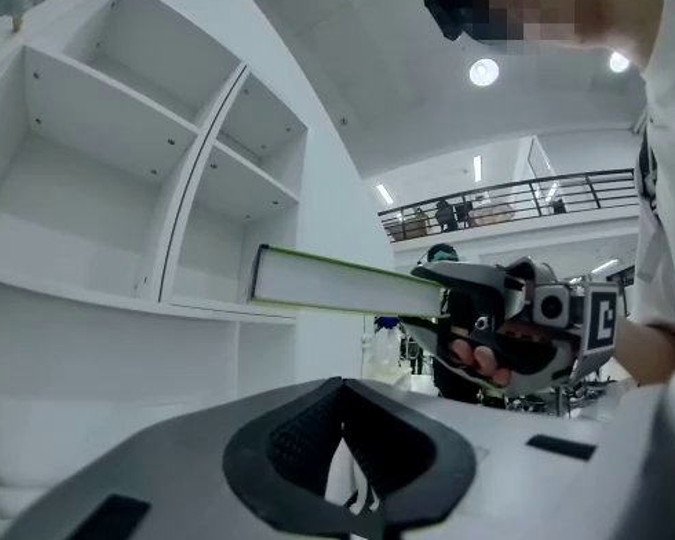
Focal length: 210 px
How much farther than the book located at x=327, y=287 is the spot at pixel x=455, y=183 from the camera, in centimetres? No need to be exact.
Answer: The spot at pixel x=455, y=183 is farther by 480 cm.
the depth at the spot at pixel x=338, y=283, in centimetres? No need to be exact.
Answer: Somewhere near 12 cm.
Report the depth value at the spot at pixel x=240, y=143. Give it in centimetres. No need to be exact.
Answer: That's 66 cm.
